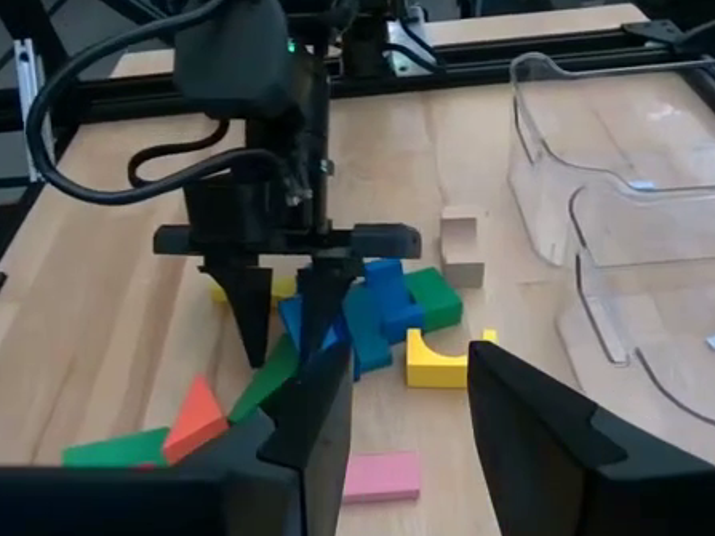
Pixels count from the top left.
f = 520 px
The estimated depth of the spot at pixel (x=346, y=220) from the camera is 0.482m.
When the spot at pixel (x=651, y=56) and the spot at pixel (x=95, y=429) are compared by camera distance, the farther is the spot at pixel (x=651, y=56).
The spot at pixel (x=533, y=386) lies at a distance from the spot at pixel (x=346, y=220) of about 0.407m.
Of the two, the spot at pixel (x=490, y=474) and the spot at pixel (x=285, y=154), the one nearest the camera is the spot at pixel (x=490, y=474).
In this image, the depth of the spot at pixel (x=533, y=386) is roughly 0.082m.
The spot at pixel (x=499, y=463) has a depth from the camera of 0.087m.
